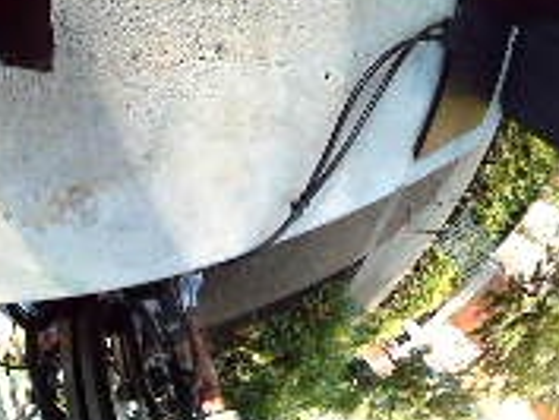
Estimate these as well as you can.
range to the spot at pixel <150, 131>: 5 inches
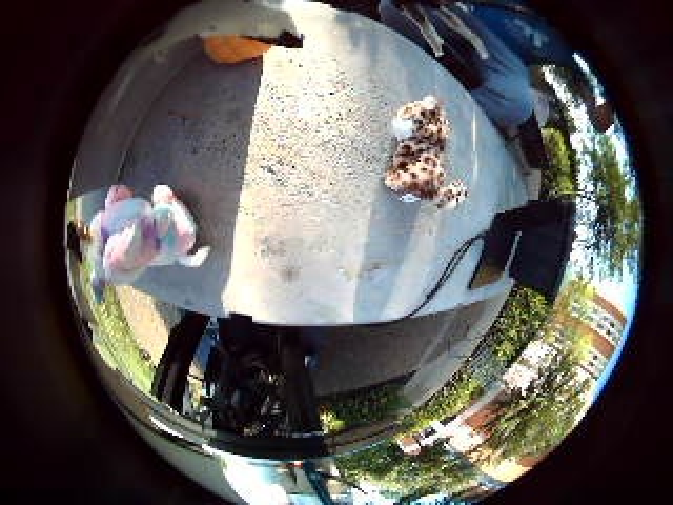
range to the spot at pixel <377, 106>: 7 inches
